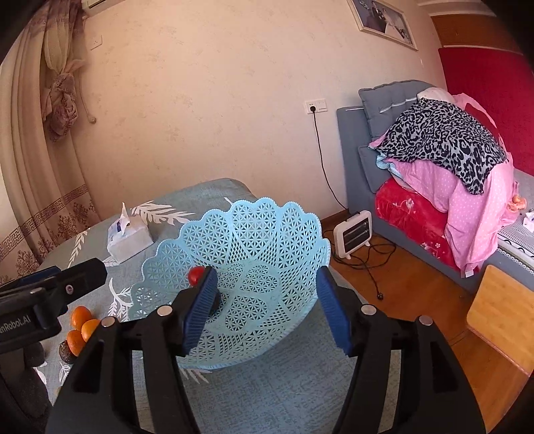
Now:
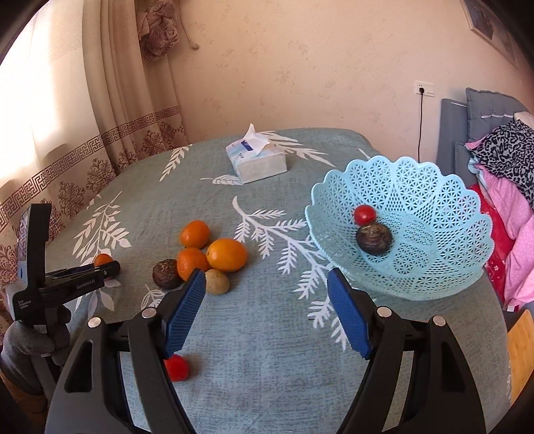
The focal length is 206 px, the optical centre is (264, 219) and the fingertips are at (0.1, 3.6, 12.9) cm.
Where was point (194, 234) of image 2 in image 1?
[78, 318]
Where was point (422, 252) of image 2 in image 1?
[259, 301]
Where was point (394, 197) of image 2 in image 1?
[236, 247]
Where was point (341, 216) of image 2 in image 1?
[178, 282]
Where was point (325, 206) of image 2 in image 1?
[160, 277]
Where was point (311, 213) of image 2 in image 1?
[137, 290]
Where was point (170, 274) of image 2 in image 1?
[68, 352]
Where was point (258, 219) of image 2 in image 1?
[123, 297]
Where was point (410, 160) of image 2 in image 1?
[243, 203]
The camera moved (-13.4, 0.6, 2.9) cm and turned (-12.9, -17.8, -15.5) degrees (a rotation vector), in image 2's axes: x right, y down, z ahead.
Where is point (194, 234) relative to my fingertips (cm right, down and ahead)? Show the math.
Match in image 1: (78, 318)
Lens distortion: too large to triangulate
Depth ~ 24.4 cm
Right of the camera ~ -8.6 cm
Down from the camera ~ 1.8 cm
From the fingertips = (right, down, depth) - fingertips = (-8.6, 1.8, 24.4) - (0.1, 3.6, 12.9) = (-8.7, -1.8, 11.5) cm
Between the fingers? no
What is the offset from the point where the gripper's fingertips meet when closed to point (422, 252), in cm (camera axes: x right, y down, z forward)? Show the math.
Match in image 1: (259, 301)
Lens distortion: too large to triangulate
Depth ~ 17.7 cm
Right of the camera ~ 17.6 cm
Down from the camera ~ 3.7 cm
From the fingertips = (right, down, depth) - fingertips = (17.6, 3.7, 17.7) - (0.1, 3.6, 12.9) = (17.5, 0.1, 4.8) cm
Between the fingers? no
